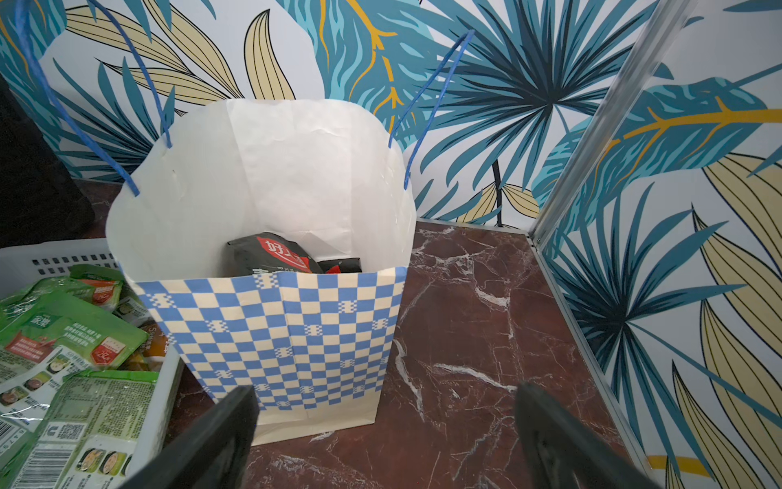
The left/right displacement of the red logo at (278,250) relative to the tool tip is 16.1 centimeters left.
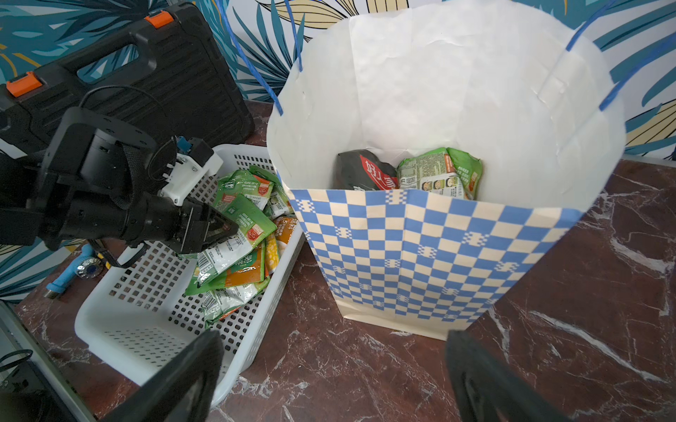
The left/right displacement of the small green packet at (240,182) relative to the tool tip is 18.6 centimeters left.
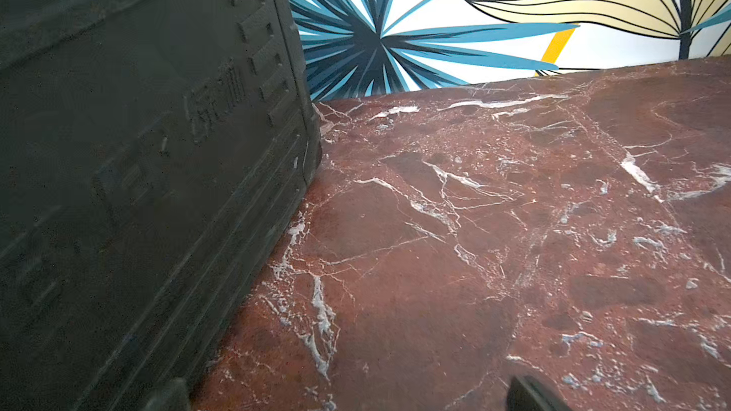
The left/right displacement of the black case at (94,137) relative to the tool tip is 8.9 centimeters left.
